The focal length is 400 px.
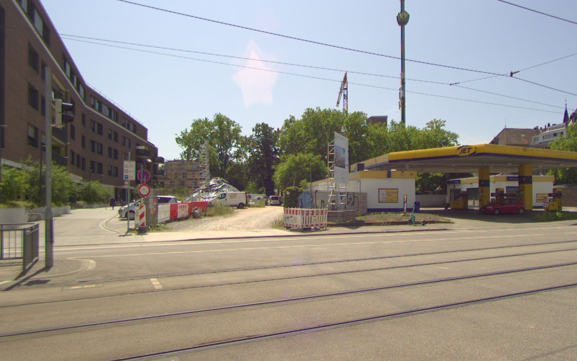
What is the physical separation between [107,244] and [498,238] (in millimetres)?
13977

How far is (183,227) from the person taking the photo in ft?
65.1

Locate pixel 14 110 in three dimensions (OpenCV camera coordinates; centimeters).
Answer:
(-1890, -465, 2784)

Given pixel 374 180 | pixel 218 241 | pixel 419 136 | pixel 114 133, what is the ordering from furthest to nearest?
pixel 419 136 > pixel 114 133 > pixel 374 180 > pixel 218 241

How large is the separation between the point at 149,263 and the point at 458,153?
31.2 m

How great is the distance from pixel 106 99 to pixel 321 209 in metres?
56.8

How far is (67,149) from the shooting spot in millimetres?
45624

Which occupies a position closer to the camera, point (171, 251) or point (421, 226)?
point (171, 251)

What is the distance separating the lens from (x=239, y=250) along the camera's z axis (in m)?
11.5

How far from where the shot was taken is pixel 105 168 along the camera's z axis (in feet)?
214

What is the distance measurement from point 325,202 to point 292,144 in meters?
51.9

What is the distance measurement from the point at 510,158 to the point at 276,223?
2802 centimetres

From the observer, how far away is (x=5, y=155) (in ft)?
85.1

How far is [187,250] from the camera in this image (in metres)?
11.7

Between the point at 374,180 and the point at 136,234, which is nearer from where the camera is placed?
the point at 136,234

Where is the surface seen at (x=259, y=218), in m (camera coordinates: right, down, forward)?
(-1.86, 2.35, 25.57)

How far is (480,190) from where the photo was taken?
156 feet

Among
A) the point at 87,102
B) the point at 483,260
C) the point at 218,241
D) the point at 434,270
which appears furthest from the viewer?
the point at 87,102

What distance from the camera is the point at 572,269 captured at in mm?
8472

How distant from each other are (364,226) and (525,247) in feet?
32.4

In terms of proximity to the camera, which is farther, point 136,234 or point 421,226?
point 421,226

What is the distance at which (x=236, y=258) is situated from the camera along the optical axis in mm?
10159

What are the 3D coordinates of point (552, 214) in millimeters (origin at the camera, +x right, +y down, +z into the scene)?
(20409, 2533, 31025)
